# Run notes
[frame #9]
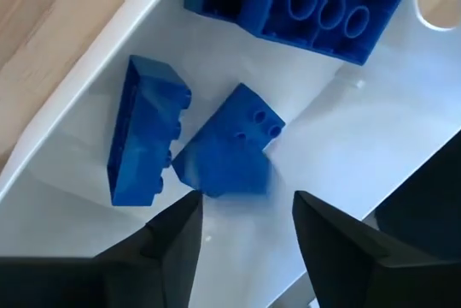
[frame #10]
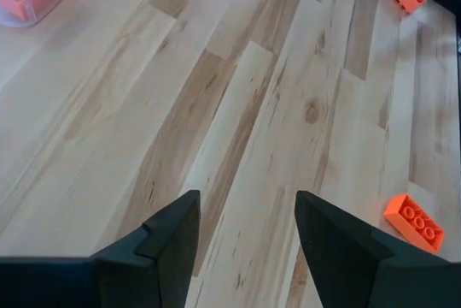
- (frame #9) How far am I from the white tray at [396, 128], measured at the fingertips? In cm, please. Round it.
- Distance is 10 centimeters.
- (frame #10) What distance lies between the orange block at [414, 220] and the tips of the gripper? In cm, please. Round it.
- The fingertips are 28 centimeters from the orange block at [414, 220].
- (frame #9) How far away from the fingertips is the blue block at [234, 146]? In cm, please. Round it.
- Around 6 centimeters to the blue block at [234, 146].
